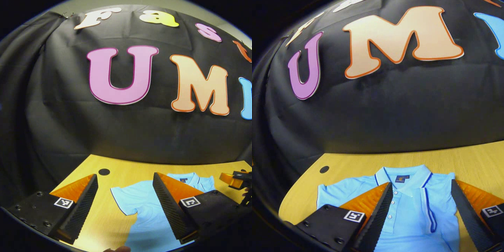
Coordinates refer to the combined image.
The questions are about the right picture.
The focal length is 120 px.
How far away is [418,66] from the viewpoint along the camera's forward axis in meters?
0.289

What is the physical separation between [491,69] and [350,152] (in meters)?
0.656

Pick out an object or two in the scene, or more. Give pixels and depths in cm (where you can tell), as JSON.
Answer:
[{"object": "light blue polo shirt", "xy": [404, 227]}, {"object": "wooden table", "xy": [499, 174], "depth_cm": 17.6}]

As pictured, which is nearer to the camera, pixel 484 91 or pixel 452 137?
pixel 484 91

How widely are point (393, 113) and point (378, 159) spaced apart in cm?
21.6

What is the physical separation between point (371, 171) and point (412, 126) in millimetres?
229

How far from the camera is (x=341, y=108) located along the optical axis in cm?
42.5

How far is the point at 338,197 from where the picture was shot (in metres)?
0.309

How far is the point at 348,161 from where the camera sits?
19.95 inches

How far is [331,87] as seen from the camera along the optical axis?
39.2 cm

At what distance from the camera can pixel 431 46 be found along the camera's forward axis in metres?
0.248

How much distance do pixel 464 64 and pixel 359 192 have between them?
52.4 centimetres

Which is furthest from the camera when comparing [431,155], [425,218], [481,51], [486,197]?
[431,155]

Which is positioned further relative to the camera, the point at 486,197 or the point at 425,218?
the point at 425,218

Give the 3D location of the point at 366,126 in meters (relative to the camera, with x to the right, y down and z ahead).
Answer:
(-0.042, 0.001, 0.435)

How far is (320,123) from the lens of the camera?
469mm

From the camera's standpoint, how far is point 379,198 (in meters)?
0.103

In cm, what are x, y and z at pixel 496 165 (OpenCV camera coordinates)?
(33.1, 13.5, 20.4)
